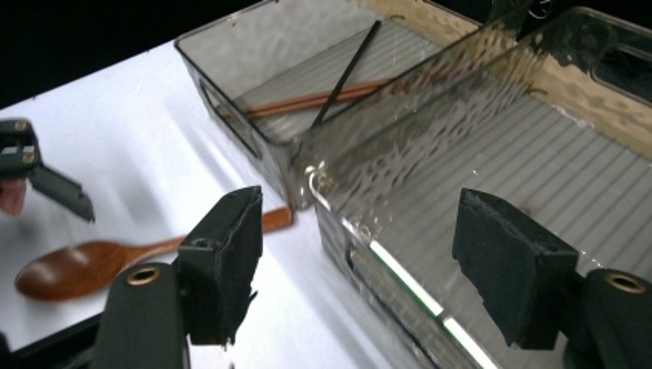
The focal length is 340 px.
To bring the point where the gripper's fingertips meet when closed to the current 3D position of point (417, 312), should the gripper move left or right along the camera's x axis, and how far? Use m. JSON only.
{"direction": "right", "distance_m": 0.031}

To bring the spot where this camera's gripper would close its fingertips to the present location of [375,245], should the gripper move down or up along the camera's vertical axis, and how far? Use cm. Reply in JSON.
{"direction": "down", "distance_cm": 2.0}

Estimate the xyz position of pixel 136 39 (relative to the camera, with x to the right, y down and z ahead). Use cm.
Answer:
(-23.8, -18.3, 41.7)

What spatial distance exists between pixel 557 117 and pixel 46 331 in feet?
1.37

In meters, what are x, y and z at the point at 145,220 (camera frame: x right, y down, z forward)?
(-0.140, 0.028, 0.259)

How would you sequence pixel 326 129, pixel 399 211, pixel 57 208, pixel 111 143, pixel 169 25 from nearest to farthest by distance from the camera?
1. pixel 326 129
2. pixel 399 211
3. pixel 57 208
4. pixel 111 143
5. pixel 169 25

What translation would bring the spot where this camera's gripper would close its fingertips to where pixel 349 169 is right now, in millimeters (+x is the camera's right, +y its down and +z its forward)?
(5, -15, 82)

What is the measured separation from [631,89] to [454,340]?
10.25 inches

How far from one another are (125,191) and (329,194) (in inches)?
7.43

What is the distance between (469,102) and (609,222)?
0.410ft

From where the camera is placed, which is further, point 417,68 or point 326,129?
point 417,68

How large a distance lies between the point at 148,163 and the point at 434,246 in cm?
24.7

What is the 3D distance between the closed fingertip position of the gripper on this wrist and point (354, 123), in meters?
0.12

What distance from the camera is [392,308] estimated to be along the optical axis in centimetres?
17.3

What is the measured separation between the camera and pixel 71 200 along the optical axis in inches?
7.81

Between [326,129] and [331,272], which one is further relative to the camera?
[331,272]

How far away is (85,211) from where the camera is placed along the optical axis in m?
0.20

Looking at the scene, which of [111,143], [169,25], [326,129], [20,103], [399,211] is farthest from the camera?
[169,25]

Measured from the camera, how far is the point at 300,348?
0.649 ft

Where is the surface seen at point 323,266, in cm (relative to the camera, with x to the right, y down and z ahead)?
(-0.1, 5.6, 22.6)

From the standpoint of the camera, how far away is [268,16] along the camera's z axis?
0.30 m

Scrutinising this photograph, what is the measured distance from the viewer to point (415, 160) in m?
0.25

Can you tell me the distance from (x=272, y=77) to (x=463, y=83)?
0.20 m

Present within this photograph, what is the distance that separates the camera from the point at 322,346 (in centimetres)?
19.7

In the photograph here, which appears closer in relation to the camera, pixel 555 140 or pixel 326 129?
pixel 326 129

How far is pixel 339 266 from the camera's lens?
21.6 cm

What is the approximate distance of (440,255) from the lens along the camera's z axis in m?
0.22
